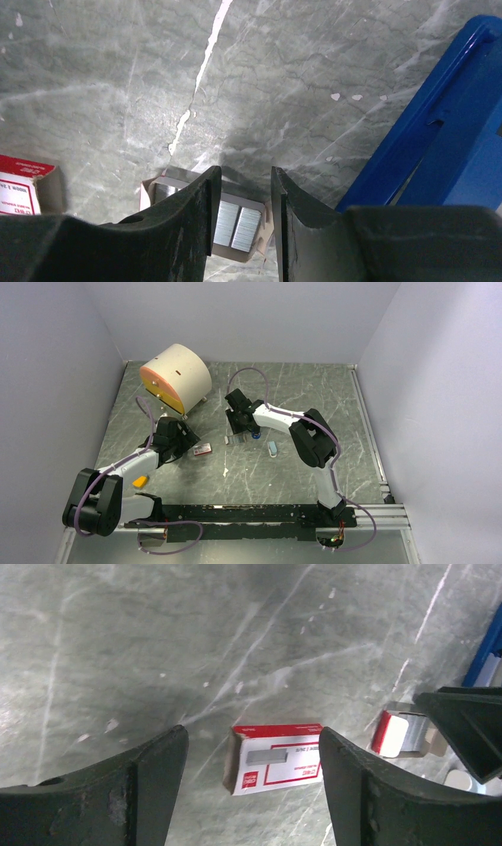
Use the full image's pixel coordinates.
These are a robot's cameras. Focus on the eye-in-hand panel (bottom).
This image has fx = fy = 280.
the red-and-white box located at (x=277, y=757) fingertip range = 3 cm
